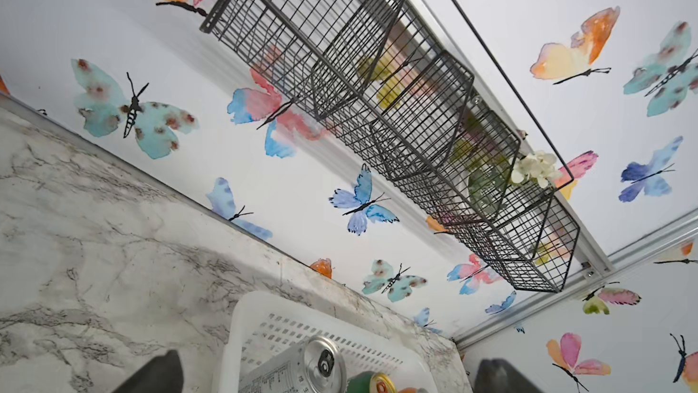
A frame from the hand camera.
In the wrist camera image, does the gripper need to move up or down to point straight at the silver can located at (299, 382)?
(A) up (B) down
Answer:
(B)
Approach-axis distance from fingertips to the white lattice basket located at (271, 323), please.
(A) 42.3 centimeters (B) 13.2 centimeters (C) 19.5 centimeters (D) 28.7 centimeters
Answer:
(C)
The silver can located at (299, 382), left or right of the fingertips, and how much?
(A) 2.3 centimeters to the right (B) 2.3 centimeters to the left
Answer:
(B)
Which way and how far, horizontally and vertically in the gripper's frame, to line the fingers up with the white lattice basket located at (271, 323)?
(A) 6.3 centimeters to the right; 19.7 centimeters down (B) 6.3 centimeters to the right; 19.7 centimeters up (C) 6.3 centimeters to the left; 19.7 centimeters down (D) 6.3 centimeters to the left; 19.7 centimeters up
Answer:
(C)
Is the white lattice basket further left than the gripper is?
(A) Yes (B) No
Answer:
(A)
